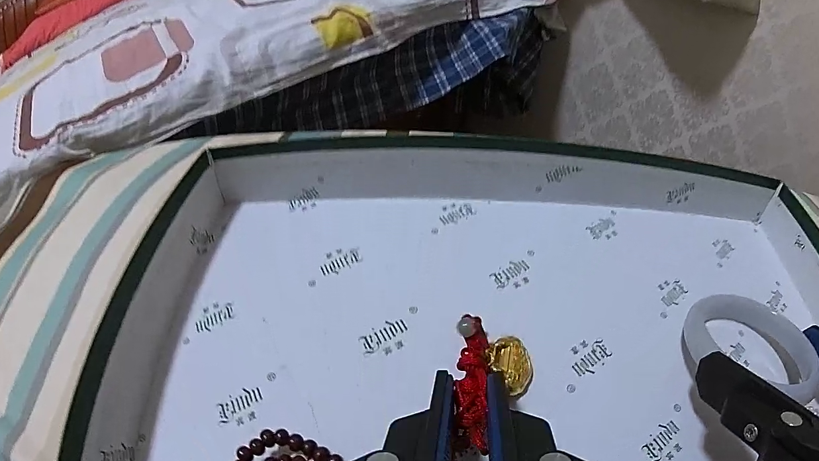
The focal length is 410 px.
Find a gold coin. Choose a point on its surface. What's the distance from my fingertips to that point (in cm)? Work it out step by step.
Where the fingertips would meet: at (469, 390), depth ≈ 13.1 cm
Gold coin: at (505, 357), depth ≈ 13.3 cm
Forward = object depth − fingertip depth = 13.3 − 13.1 = 0.2 cm
Right of the fingertips ≈ 1.2 cm
Down from the fingertips ≈ -1.1 cm
Total distance = √(forward² + right² + down²) = √(0.2² + 1.2² + (-1.1)²) = 1.6 cm
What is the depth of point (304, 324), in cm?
14.3
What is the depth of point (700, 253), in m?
0.189
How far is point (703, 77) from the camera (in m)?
0.566
